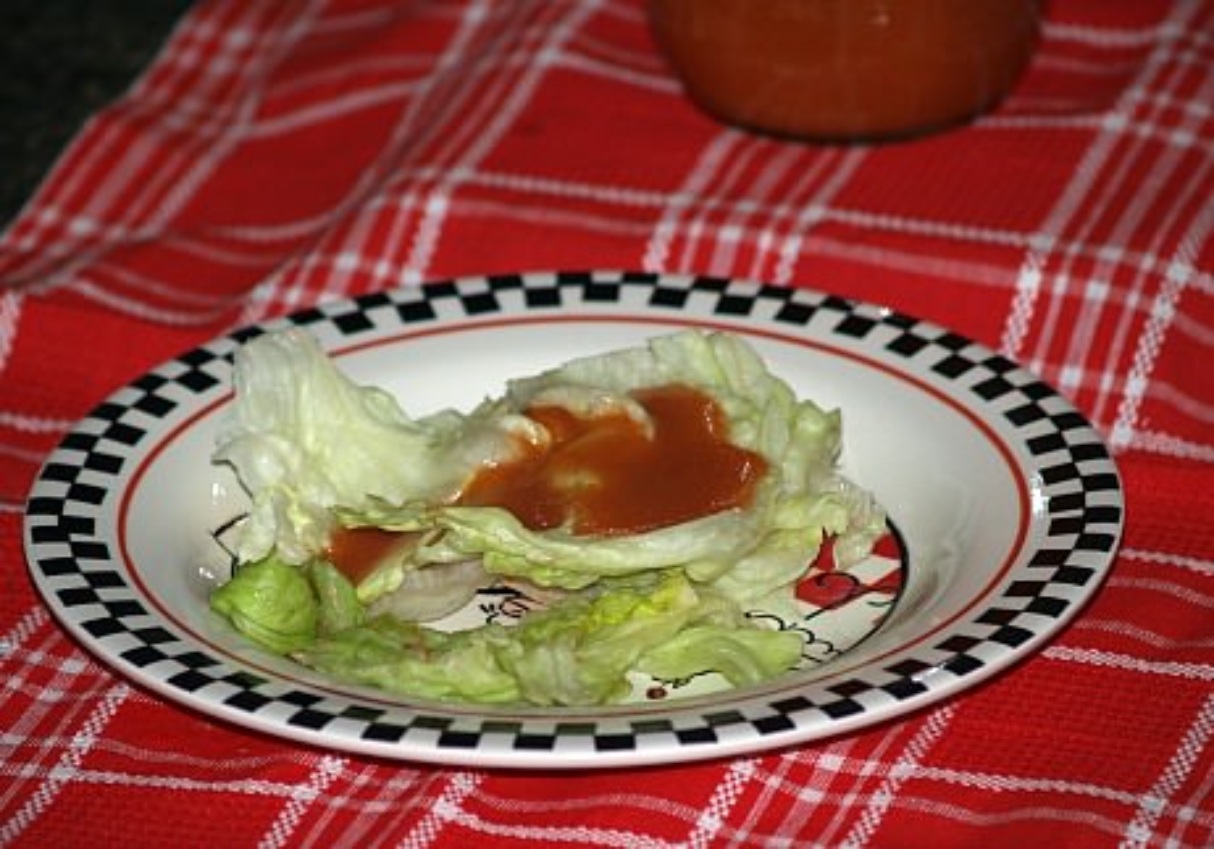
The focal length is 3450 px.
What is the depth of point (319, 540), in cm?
70.7
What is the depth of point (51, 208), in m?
0.914
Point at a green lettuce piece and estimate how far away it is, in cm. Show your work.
Pixel: (603, 579)
Edge pixels: (250, 521), (876, 537)
Apparent size = sqrt((876 - 250)^2 + (537 - 521)^2) = 626 px
Physical size ≈ 12.6 cm
Distance from the camera = focal length * physical size / apparent size = 3450 * 12.6 / 626 = 69.4 cm
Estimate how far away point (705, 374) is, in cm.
73.9
